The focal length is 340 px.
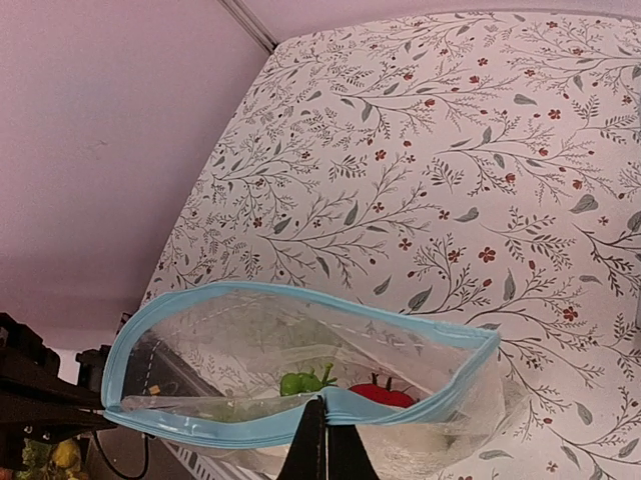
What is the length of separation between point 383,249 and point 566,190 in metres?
0.22

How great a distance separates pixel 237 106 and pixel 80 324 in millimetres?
607

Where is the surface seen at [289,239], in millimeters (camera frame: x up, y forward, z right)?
(-2, 464, -43)

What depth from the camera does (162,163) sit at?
652 mm

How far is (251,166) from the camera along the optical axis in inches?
22.78

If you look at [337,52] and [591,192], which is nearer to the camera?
[591,192]

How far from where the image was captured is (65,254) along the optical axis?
1.701 feet

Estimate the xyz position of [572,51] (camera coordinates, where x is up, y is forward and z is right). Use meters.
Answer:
(0.260, 0.336, 0.349)

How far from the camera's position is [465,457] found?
25.0 centimetres

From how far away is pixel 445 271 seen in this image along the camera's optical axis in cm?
33.7

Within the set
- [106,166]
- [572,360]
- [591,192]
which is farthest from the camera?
[106,166]

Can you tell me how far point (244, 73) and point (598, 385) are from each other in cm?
88.0

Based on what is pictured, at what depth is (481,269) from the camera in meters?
0.32

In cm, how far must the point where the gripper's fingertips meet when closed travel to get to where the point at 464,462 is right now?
25.7

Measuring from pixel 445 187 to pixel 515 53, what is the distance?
0.25 m

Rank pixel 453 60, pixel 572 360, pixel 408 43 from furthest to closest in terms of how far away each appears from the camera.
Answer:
pixel 408 43, pixel 453 60, pixel 572 360

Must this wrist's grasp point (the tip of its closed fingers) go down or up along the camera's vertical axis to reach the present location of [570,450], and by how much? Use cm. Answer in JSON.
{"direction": "down", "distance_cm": 13.5}

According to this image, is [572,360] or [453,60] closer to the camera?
[572,360]

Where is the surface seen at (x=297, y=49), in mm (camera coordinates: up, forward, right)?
(417, 676, -52)

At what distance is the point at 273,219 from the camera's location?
1.631 feet

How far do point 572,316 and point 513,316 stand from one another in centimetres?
5.9

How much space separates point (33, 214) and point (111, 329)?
0.29 meters

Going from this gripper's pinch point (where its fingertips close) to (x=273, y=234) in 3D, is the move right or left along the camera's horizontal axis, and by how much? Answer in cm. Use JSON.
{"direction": "left", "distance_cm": 7.0}

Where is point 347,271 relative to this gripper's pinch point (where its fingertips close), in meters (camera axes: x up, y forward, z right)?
(0.013, 0.305, 0.028)

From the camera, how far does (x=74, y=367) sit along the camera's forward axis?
452mm

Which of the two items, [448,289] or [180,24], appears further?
[180,24]

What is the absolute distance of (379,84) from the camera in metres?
0.50
